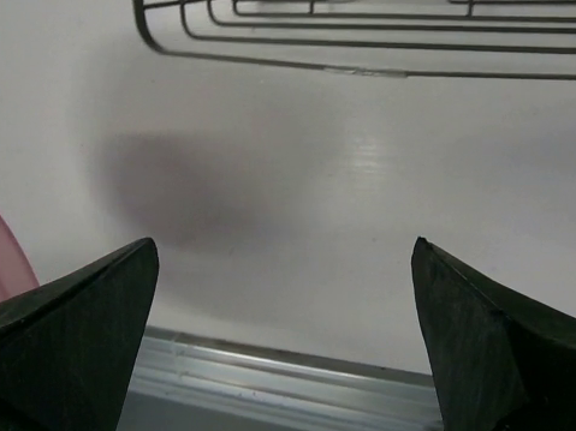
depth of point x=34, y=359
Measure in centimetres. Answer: 8.6 centimetres
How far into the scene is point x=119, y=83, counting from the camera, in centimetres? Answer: 44.8 centimetres
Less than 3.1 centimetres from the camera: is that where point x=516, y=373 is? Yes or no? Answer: no
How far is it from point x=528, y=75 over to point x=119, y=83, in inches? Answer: 13.9 inches
